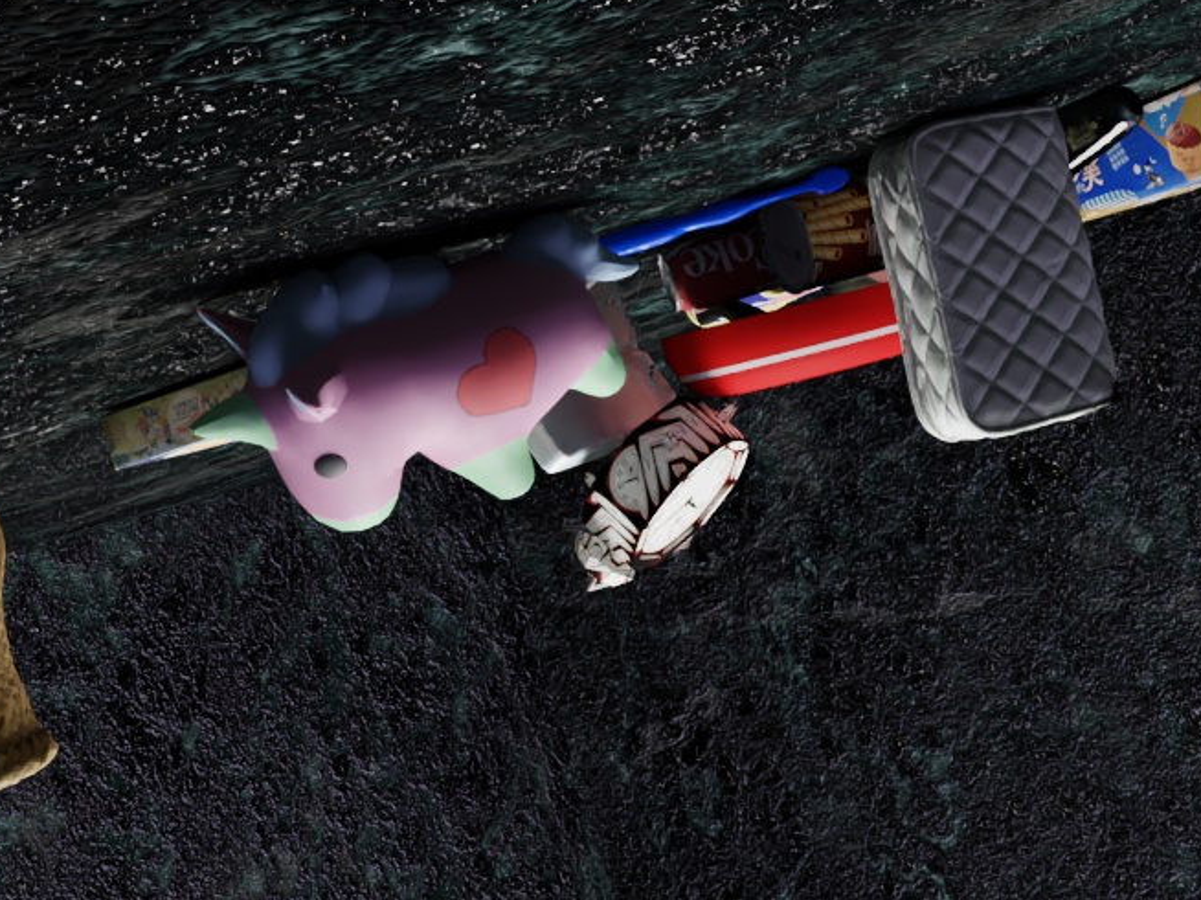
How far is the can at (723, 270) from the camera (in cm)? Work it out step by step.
Edge pixels: (661, 277), (764, 240)
True size: about 7.9 cm
Size in pixels = sqrt((764 - 661)^2 + (277 - 240)^2) = 109 px
Focal length: about 1690 px
Distance = focal length * true size / size in pixels = 1690 * 7.9 / 109 = 122.5 cm
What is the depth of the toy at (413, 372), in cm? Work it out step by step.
Edge pixels: (192, 428), (614, 341)
True size: about 21.6 cm
Size in pixels = sqrt((614 - 192)^2 + (428 - 341)^2) = 431 px
Distance = focal length * true size / size in pixels = 1690 * 21.6 / 431 = 84.7 cm
